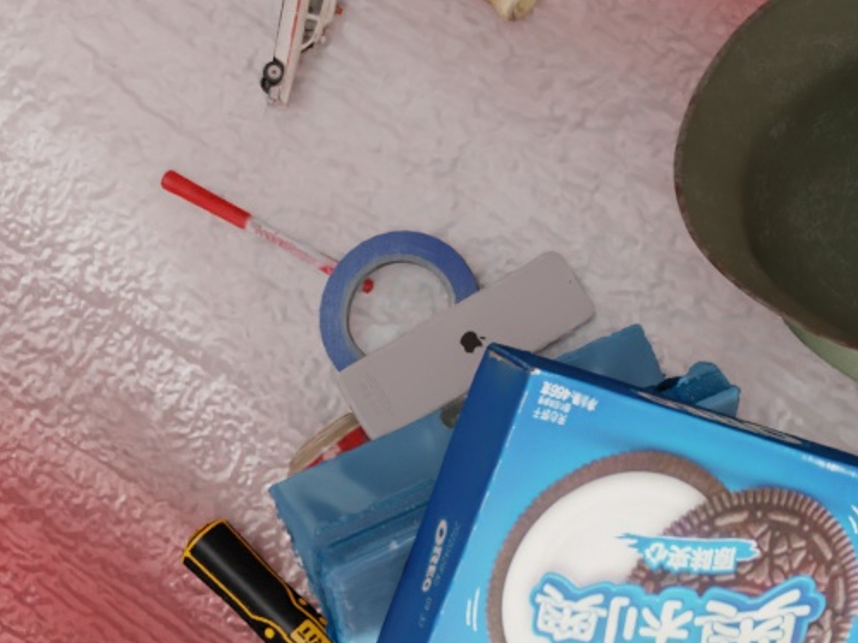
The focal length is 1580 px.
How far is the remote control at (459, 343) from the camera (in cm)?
86.2
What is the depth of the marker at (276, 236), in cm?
91.5
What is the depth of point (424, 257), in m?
0.877
